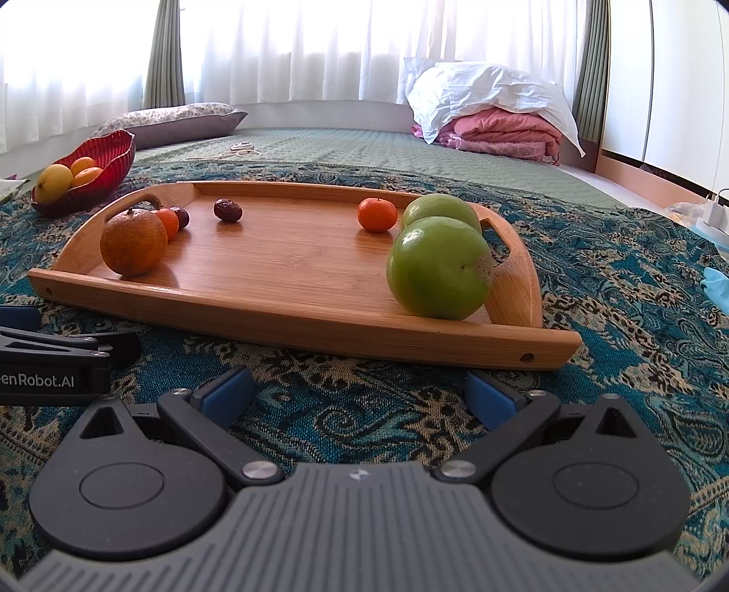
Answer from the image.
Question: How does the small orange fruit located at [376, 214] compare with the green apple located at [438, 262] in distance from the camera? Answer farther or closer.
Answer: farther

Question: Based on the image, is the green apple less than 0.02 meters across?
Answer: no

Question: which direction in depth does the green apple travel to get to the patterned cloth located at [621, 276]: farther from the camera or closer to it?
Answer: farther

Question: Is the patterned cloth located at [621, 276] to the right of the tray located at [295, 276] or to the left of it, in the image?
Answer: right

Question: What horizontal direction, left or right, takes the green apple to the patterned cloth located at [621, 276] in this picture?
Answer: right

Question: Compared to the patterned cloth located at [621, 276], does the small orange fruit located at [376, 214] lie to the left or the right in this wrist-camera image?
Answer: left

